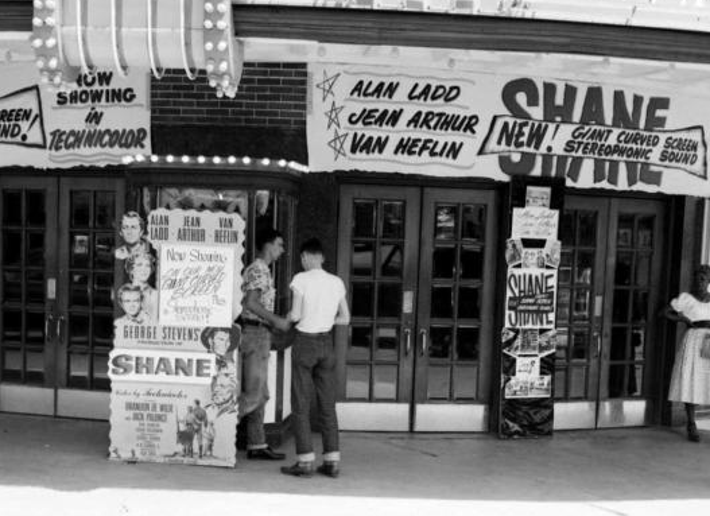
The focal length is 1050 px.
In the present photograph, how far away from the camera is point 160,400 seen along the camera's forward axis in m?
8.73

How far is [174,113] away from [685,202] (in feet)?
18.2

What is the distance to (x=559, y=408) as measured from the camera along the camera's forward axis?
11.1m

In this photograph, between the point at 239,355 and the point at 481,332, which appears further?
the point at 481,332

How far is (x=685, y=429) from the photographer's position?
11.7 m

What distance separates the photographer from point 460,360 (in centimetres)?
1062

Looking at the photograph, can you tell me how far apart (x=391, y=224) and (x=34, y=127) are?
3631 millimetres

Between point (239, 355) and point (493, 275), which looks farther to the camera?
point (493, 275)

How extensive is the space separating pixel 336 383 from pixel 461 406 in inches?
69.0

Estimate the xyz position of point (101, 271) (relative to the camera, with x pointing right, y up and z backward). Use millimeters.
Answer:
(-2571, -137, -10510)

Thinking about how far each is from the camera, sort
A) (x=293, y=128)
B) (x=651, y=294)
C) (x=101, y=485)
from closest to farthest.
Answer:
1. (x=101, y=485)
2. (x=293, y=128)
3. (x=651, y=294)

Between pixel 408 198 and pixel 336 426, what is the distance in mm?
2757

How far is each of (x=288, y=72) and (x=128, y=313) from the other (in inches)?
109

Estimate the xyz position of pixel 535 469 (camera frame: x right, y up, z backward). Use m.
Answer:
(1.61, -1.89, -9.38)

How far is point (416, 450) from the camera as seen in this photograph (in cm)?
985

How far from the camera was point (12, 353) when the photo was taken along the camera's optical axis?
35.3 ft

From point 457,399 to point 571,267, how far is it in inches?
72.7

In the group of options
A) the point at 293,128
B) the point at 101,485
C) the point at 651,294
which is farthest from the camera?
the point at 651,294

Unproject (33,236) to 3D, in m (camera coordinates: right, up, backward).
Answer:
(-3.33, 0.22, -10.67)

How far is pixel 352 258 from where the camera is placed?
1036cm

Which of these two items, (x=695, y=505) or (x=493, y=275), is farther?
(x=493, y=275)

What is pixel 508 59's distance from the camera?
883 centimetres

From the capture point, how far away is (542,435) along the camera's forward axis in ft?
34.8
